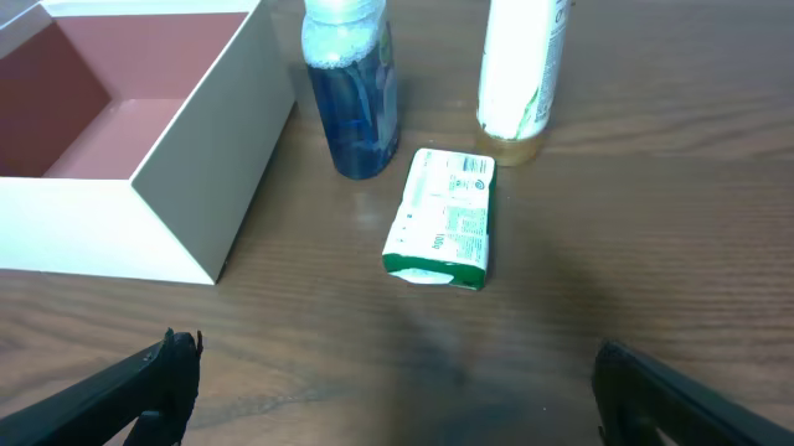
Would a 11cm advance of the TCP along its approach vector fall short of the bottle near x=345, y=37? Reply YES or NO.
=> YES
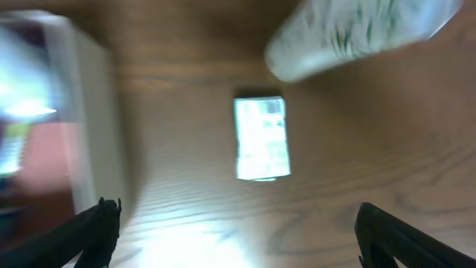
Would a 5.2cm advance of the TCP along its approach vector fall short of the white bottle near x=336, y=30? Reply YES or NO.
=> YES
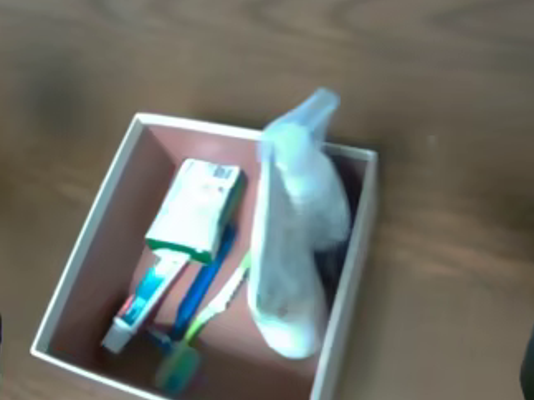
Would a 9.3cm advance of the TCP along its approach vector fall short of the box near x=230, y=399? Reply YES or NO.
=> YES
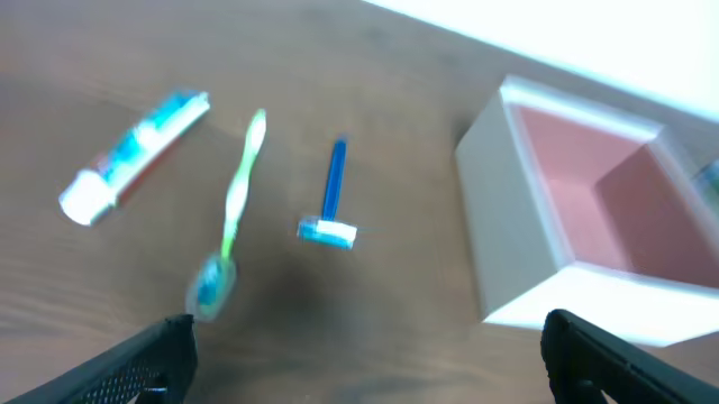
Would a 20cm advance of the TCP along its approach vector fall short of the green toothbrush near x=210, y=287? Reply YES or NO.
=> NO
